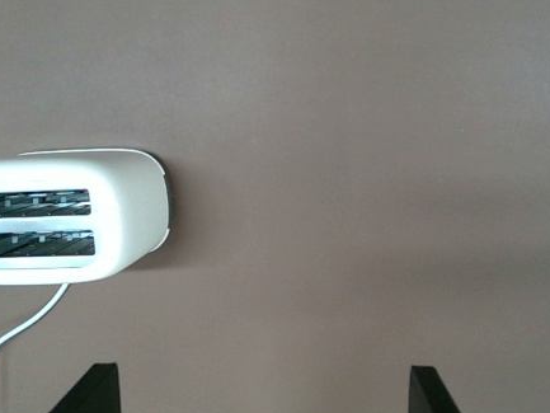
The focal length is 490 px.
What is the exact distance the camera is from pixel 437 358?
2.140 ft

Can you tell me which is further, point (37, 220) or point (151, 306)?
point (151, 306)

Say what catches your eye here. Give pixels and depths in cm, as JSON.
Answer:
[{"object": "white toaster", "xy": [42, 219], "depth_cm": 52.7}]

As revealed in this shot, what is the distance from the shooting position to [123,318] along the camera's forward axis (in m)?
0.684

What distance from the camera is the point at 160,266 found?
0.668 meters

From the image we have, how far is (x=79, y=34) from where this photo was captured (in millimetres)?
631

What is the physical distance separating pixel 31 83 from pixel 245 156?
0.964 feet

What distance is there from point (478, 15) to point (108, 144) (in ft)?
1.607

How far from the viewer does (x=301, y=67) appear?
61.2 centimetres

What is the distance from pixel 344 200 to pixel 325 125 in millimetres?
98

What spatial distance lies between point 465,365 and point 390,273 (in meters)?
0.164

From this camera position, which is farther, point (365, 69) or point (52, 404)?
point (52, 404)

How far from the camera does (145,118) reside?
639 mm

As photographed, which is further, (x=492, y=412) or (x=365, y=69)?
(x=492, y=412)

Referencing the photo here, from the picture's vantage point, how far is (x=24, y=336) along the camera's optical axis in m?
0.702

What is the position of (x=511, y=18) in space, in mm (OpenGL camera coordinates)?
(285, 227, -580)

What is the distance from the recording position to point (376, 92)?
608mm

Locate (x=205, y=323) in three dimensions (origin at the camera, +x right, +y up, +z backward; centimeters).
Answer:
(-9.5, -15.9, -67.4)
